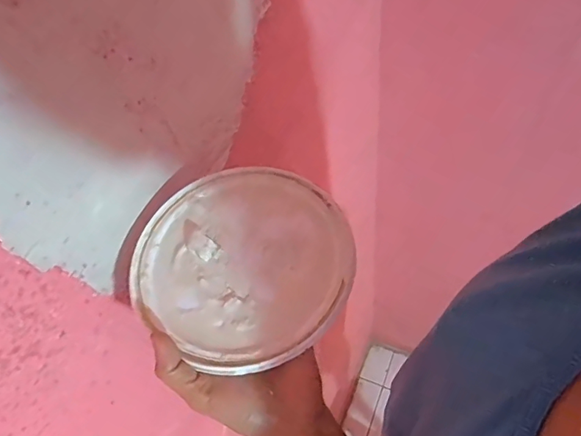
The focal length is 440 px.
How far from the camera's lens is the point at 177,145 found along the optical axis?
17.22 inches

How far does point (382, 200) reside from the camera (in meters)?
1.638

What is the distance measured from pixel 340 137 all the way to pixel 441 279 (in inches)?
32.03

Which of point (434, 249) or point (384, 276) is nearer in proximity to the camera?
point (434, 249)

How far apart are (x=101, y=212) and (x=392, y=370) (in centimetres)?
220.0

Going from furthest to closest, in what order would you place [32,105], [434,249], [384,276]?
1. [384,276]
2. [434,249]
3. [32,105]

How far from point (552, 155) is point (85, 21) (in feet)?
4.004

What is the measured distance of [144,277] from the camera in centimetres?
37.1

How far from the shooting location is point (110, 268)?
1.310 feet

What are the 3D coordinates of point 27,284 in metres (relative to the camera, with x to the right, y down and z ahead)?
(-0.186, 0.047, 0.330)

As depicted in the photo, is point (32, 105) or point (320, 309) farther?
point (320, 309)

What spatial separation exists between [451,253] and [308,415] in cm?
154.6

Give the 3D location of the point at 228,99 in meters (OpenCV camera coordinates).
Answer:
(-0.066, -0.129, 0.488)

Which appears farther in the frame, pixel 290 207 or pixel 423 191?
pixel 423 191

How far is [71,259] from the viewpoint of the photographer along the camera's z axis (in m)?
0.359

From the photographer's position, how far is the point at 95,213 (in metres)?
0.367

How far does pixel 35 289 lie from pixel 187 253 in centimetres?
10.9

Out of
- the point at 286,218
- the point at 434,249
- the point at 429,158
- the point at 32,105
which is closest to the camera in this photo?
the point at 32,105

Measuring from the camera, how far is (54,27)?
0.953 ft

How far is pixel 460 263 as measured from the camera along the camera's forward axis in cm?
175.2

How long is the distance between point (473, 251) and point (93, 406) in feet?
5.017

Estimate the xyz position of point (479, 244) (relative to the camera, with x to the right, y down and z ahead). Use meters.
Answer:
(0.719, 0.101, 1.639)

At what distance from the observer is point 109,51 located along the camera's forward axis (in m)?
0.335
